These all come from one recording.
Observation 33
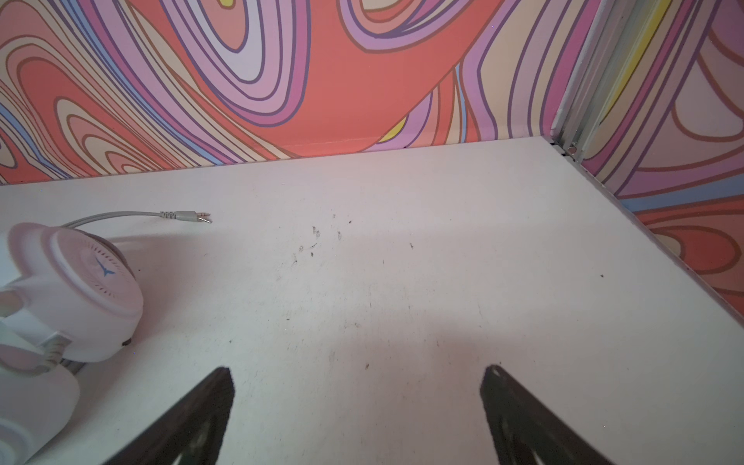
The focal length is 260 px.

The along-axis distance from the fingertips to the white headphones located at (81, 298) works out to 66mm.
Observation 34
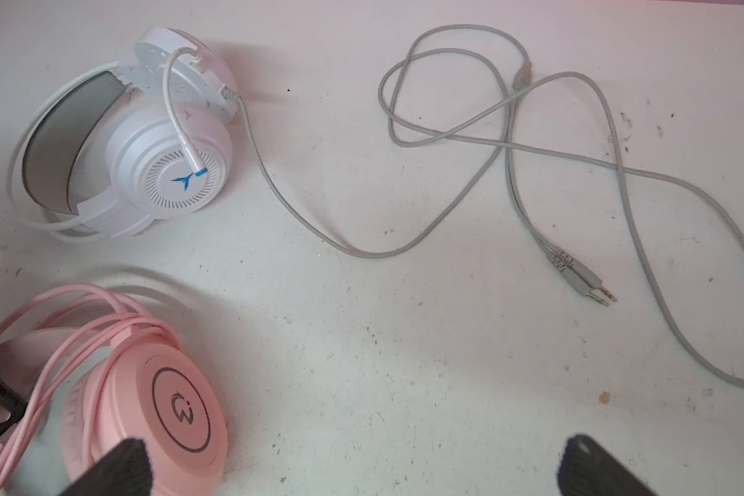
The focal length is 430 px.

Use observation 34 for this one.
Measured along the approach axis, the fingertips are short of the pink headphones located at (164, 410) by 114mm.
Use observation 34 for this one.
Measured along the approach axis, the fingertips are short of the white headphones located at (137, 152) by 241mm.
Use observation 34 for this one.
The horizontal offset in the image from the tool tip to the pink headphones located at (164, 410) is 107mm to the left.
